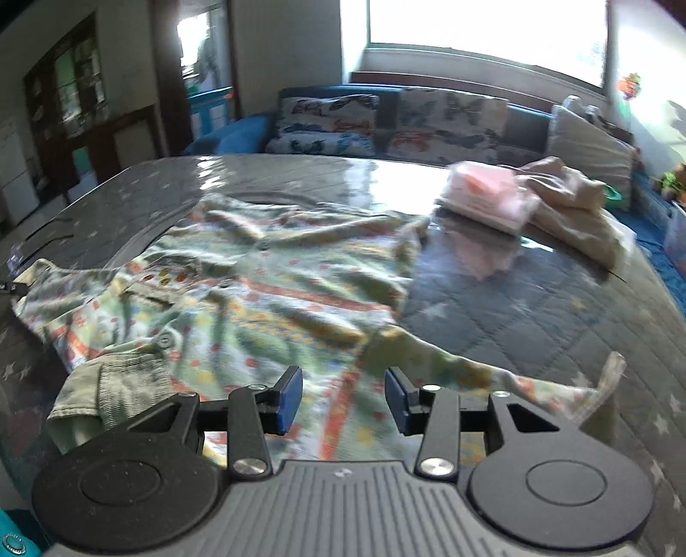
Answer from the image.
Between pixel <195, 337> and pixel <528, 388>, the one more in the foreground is pixel <528, 388>.
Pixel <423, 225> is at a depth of 15 inches.
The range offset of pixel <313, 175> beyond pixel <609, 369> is 12 inches.
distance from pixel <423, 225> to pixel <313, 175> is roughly 9 inches
